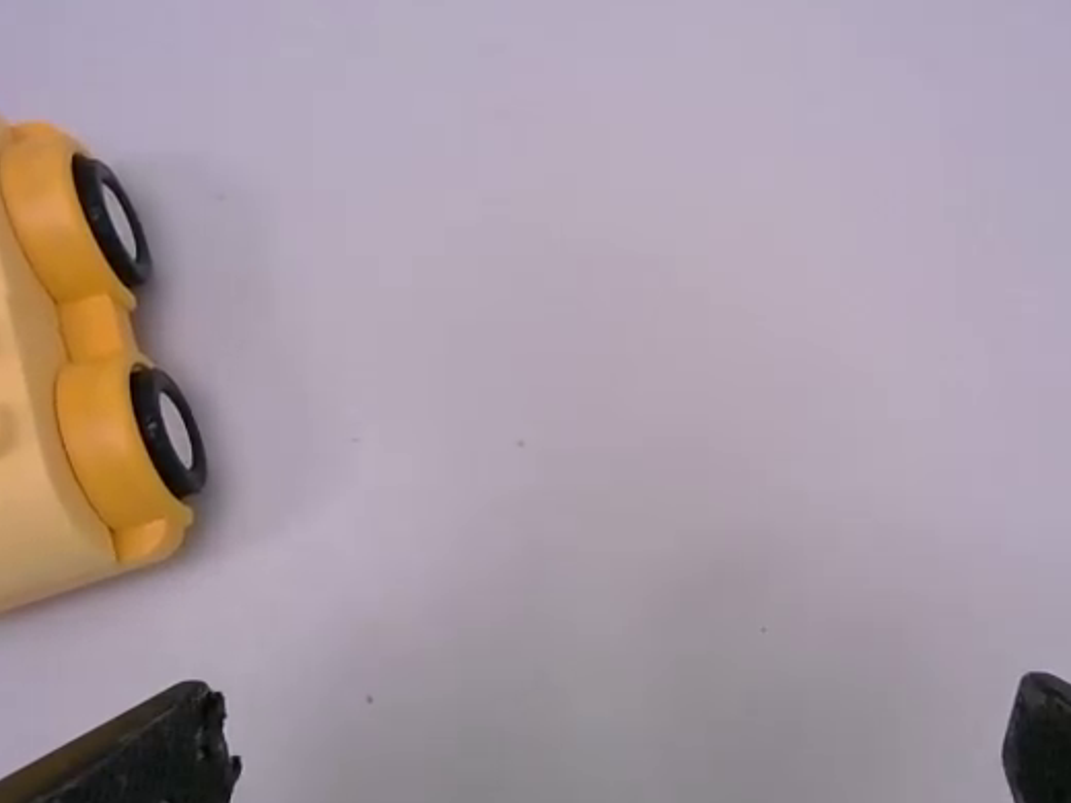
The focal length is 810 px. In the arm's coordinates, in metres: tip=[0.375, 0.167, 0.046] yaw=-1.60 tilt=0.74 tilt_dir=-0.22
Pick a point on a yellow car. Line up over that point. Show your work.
Yellow car: pixel (77, 441)
Spot straight below the gripper: (555, 692)
Error right in the picture ≈ -0.086 m
Error up in the picture ≈ 0.043 m
Picture right, in the arm's axes = (cos(yaw), sin(yaw)) = (cos(-1.60), sin(-1.60)) = (-0.029, -1.000)
Picture up, in the arm's axes = (-sin(yaw), cos(yaw)) = (1.000, -0.029)
Move = error right × picture right + error up × picture up = -0.086 × (-0.029, -1.000) + 0.043 × (1.000, -0.029) = (0.045, 0.085) m
New position = tip + move = (0.375, 0.167) + (0.045, 0.085) = (0.420, 0.252) m
Length of the move = √(0.045² + 0.085²) = 0.096 m
Lined up already (within 0.02 m)? 0.096 ≥ 0.02, so no
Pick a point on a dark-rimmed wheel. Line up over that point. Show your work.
Dark-rimmed wheel: pixel (171, 439)
Spot straight below the gripper: (555, 692)
Error right in the picture ≈ -0.074 m
Error up in the picture ≈ 0.047 m
Picture right, in the arm's axes = (cos(yaw), sin(yaw)) = (cos(-1.60), sin(-1.60)) = (-0.029, -1.000)
Picture up, in the arm's axes = (-sin(yaw), cos(yaw)) = (1.000, -0.029)
Move = error right × picture right + error up × picture up = -0.074 × (-0.029, -1.000) + 0.047 × (1.000, -0.029) = (0.049, 0.073) m
New position = tip + move = (0.375, 0.167) + (0.049, 0.073) = (0.424, 0.240) m
Length of the move = √(0.049² + 0.073²) = 0.088 m
Lined up already (within 0.02 m)? 0.088 ≥ 0.02, so no
